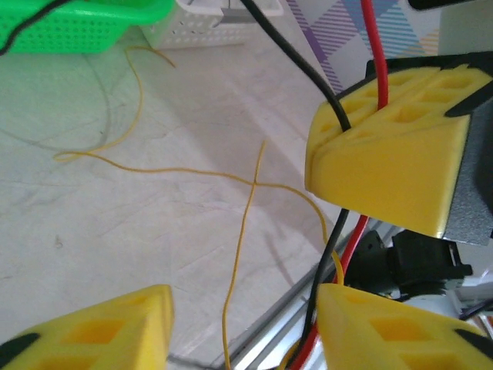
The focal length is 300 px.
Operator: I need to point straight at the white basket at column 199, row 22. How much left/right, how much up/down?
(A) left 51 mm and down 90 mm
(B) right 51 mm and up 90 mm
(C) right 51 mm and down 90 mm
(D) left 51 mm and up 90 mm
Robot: (D)
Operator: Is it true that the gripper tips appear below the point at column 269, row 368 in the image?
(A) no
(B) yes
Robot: (A)
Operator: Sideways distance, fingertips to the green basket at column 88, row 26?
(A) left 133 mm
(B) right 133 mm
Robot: (A)
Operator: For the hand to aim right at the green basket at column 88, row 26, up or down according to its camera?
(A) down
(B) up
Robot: (B)
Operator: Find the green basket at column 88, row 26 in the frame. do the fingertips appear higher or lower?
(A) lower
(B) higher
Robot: (A)
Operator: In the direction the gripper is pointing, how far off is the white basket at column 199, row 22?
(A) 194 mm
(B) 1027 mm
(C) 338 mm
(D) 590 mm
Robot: (C)
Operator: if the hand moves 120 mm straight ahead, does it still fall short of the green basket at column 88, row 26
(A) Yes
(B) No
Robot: (A)
